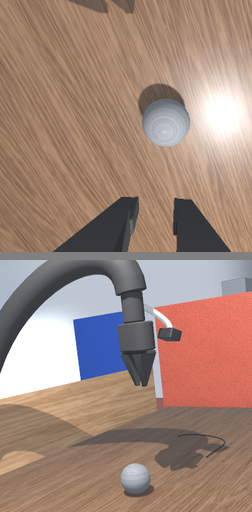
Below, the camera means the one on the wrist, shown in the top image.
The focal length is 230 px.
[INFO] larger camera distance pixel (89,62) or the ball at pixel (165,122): pixel (89,62)
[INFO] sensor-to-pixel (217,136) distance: 33.1 cm
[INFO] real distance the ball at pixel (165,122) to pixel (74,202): 26.5 cm
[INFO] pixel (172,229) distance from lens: 41.9 cm
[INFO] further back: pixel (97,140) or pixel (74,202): pixel (74,202)
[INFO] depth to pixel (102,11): 30.9 cm
